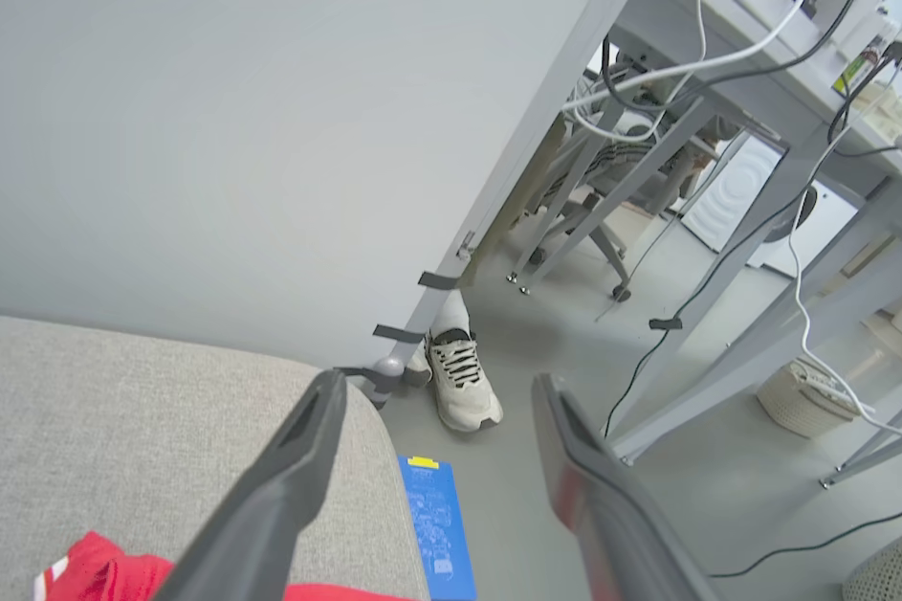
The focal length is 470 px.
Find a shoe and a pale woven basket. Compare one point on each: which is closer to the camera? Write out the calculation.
Shoe: pixel (467, 403), depth: about 100.4 cm
Pale woven basket: pixel (799, 405), depth: about 161.5 cm
Compare the depths: 100.4 < 161.5
Answer: shoe
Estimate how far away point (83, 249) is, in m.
0.45
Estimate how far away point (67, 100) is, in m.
0.36
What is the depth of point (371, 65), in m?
0.39
